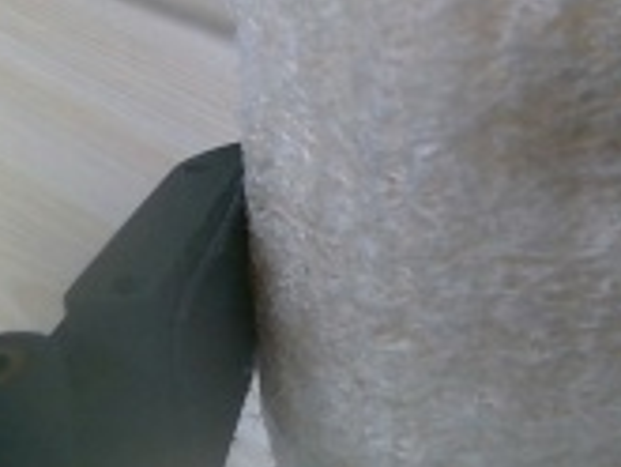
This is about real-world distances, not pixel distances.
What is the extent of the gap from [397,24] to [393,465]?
41 mm

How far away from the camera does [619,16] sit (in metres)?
0.056

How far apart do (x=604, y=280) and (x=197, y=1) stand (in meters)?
0.209

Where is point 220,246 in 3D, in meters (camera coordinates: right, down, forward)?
(-0.008, 0.001, 0.080)

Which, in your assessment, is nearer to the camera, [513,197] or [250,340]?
[513,197]

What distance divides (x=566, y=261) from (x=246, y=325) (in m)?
0.037

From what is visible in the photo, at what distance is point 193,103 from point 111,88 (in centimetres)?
3.4

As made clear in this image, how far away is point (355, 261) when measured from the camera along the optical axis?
7.2cm

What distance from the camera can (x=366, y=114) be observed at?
0.214 ft

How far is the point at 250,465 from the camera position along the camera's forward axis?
0.249m

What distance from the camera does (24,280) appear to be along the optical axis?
0.970 feet

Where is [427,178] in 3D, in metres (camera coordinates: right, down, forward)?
(0.009, -0.004, 0.065)

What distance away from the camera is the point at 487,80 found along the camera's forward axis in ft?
0.197

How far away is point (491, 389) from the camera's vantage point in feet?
0.233

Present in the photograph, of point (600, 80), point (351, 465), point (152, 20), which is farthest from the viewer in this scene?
point (152, 20)

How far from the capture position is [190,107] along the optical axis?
0.255 meters

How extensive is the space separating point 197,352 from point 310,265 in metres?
0.012

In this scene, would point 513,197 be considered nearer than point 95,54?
Yes

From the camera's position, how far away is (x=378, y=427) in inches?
3.04

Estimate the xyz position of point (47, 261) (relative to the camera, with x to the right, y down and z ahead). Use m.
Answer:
(-0.085, 0.008, 0.290)

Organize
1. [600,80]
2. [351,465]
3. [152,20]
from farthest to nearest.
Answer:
[152,20], [351,465], [600,80]
